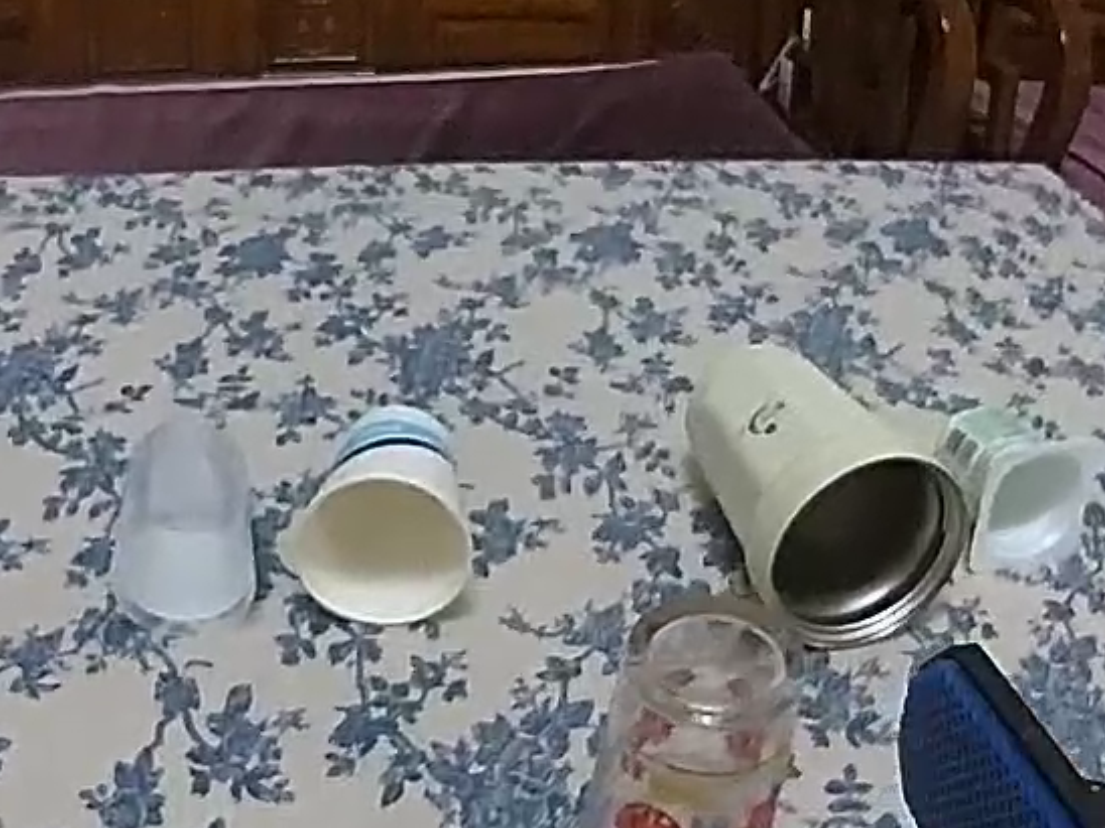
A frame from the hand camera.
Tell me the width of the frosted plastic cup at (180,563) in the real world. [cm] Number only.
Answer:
5.4
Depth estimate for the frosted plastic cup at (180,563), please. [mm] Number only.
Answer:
486
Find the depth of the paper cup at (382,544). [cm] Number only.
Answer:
49.8
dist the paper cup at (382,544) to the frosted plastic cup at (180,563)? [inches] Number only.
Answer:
3.2
